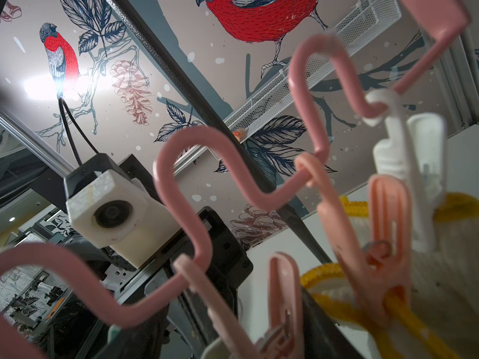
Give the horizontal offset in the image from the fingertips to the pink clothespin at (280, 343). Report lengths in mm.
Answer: right by 22mm
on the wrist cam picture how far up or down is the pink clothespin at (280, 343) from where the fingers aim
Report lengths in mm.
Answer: down by 7mm
